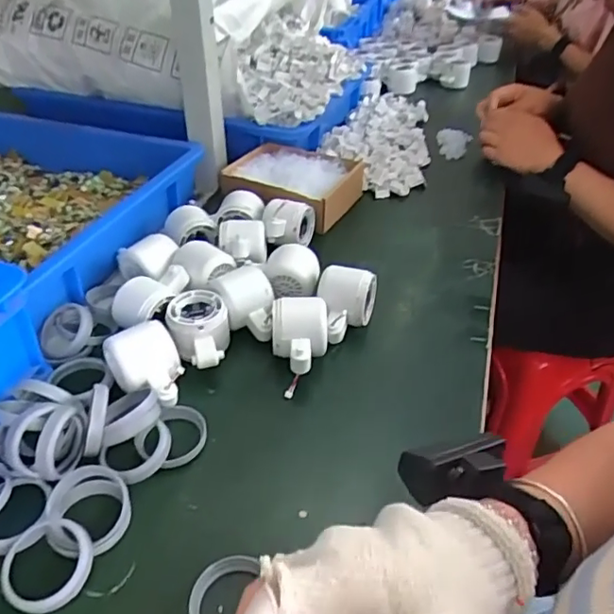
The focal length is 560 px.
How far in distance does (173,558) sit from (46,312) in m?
0.31

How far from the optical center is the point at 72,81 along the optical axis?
37.96 inches

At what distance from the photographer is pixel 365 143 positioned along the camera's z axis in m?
0.99

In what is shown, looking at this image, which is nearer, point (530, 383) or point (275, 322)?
point (275, 322)

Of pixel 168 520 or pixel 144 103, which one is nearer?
pixel 168 520

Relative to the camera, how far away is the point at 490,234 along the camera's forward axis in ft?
2.54

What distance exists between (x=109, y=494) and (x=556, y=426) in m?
1.52

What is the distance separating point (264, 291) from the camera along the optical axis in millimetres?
575

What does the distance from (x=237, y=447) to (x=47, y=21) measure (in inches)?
32.40

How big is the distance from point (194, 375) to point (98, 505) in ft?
0.46

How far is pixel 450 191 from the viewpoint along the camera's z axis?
35.35 inches

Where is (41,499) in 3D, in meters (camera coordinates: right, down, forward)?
(-0.209, 0.151, 0.436)

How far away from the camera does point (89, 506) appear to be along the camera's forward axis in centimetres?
43.2

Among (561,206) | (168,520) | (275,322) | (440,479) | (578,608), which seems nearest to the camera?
(578,608)

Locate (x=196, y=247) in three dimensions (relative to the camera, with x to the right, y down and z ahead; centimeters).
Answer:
(-12.4, -6.7, 62.7)

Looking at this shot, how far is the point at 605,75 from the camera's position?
1025 mm

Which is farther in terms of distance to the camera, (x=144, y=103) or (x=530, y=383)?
(x=530, y=383)

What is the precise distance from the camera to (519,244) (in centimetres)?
87.9

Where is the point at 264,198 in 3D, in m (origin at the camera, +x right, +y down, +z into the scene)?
(-0.056, -0.144, 0.740)

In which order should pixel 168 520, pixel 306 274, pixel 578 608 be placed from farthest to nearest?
pixel 306 274, pixel 168 520, pixel 578 608

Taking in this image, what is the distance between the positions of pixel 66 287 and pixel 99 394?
0.558 ft

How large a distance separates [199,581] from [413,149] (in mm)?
840

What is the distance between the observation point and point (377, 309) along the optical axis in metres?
0.65
